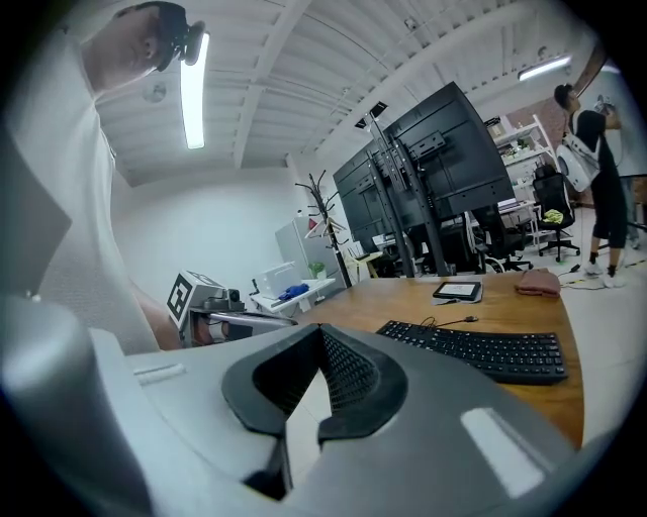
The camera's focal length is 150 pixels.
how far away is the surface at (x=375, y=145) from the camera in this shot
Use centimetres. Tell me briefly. Measured from the camera, the surface at (x=375, y=145) is 88.6 centimetres away.
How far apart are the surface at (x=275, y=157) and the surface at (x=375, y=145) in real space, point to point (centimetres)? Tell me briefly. distance from the surface at (x=275, y=157) to the surface at (x=375, y=145) is roughly 219.9 centimetres
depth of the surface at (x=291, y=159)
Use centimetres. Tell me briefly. From the lens, the surface at (x=291, y=159) is about 242.0 centimetres away.
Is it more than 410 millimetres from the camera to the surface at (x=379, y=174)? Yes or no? yes
